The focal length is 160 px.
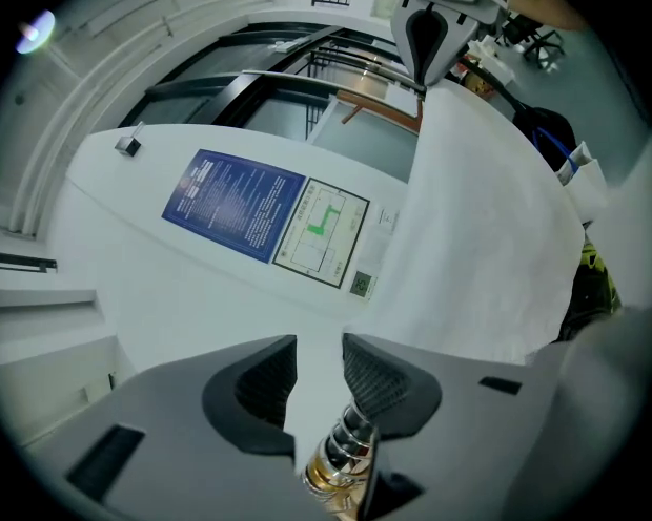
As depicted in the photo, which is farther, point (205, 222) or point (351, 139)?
point (351, 139)

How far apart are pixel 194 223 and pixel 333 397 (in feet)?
2.393

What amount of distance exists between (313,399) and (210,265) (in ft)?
1.764

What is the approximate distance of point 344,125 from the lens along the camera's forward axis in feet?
3.117

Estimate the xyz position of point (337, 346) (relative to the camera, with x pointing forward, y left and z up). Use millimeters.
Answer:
(440, -33, -255)

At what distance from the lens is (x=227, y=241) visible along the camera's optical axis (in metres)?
0.428

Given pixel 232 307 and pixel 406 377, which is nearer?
pixel 406 377

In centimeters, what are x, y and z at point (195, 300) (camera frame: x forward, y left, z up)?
(40.5, 40.9, -12.8)

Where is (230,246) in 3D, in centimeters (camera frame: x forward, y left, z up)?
(42.8, 28.2, 4.2)

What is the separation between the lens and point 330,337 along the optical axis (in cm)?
44.0

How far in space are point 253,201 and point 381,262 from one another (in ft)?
1.427

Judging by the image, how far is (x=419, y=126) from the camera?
40.8 centimetres

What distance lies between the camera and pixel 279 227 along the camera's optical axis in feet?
1.473

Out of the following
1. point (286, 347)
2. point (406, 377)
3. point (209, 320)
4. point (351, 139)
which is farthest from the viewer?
point (351, 139)

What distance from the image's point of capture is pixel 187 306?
15.77 inches

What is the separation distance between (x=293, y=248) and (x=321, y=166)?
0.960 ft

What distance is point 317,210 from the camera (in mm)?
468

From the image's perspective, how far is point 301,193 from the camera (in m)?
0.465

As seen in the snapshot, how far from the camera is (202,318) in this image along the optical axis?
40.4 centimetres

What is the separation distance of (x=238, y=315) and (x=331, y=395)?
0.393 m

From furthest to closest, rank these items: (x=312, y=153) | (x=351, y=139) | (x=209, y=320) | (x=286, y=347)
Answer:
(x=351, y=139)
(x=312, y=153)
(x=209, y=320)
(x=286, y=347)

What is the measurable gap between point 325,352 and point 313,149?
2.195 ft
